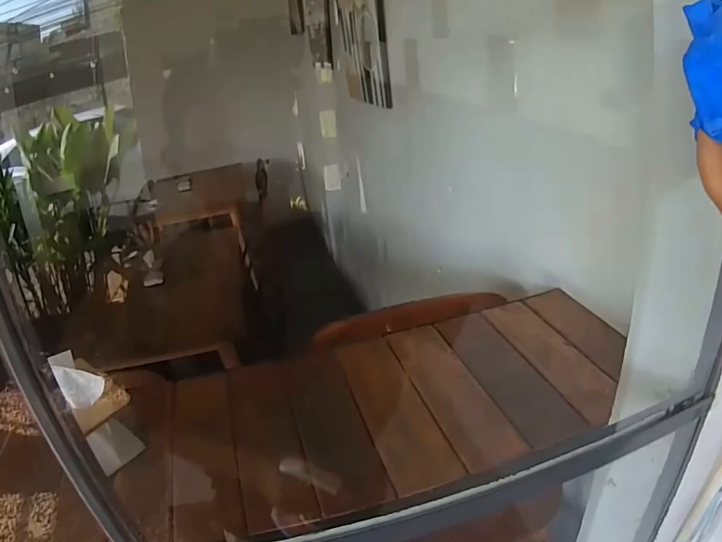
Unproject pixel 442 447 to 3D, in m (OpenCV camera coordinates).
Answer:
(0.111, 0.250, 0.677)

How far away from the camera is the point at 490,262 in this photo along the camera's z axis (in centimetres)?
134.6

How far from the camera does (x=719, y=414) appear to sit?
1.600 feet

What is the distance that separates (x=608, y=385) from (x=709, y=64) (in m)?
0.617

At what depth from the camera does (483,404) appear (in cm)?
75.0

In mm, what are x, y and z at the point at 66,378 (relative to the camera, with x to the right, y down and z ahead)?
(-448, 161, 659)

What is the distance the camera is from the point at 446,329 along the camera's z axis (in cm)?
94.1

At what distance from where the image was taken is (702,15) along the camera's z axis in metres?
0.259

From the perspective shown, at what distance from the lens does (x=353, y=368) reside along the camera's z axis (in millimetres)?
872

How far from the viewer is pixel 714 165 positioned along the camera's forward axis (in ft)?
0.927

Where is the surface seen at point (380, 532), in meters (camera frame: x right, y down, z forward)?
(0.014, 0.232, 0.406)

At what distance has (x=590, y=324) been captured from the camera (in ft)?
2.936

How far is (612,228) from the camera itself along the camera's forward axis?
849 mm
